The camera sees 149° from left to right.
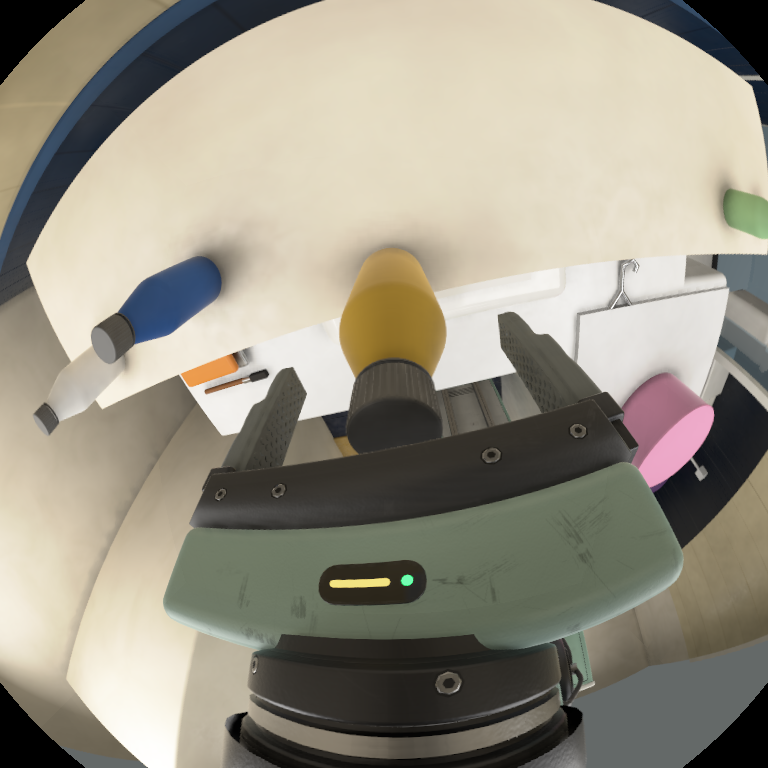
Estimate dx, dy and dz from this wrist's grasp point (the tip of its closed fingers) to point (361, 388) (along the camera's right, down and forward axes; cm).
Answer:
(-1.4, 1.6, -4.7)

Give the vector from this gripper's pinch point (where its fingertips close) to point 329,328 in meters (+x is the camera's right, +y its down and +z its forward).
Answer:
(-0.133, -0.115, 0.515)

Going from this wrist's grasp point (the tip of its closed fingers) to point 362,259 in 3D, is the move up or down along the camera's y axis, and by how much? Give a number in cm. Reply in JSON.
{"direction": "up", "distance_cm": 10.9}

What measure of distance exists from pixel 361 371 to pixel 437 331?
0.170 feet

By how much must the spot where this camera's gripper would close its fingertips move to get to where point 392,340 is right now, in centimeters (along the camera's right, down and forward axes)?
(-0.2, -0.4, -2.7)

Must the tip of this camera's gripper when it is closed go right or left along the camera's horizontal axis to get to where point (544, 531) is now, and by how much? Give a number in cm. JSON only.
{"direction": "right", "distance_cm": 2.1}

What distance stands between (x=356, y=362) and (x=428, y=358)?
33mm

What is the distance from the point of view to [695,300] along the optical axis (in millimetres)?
598

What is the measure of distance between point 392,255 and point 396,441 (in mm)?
173

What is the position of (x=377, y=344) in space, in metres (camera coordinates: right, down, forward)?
(-0.003, -0.017, 0.126)

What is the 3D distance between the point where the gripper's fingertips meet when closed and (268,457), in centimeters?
8.1

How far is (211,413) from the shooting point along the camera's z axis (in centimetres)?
94.7

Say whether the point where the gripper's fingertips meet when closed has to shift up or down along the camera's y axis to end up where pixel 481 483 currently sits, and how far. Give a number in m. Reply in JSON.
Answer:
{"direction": "down", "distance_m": 0.034}

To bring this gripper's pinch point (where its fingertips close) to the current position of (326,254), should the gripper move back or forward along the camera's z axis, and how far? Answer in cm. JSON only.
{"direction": "forward", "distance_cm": 11.7}

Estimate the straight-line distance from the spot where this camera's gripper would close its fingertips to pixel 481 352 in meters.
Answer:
0.696

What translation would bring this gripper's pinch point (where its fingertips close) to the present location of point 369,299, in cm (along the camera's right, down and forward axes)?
(-1.4, -2.9, -0.6)

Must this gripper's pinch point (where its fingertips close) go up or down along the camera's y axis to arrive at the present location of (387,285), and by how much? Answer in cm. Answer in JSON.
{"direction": "up", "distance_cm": 3.8}

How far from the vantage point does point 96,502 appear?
0.944 meters

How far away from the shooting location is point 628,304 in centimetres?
65.7

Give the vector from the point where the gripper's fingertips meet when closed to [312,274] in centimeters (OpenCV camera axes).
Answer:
(-8.0, -9.8, 12.9)
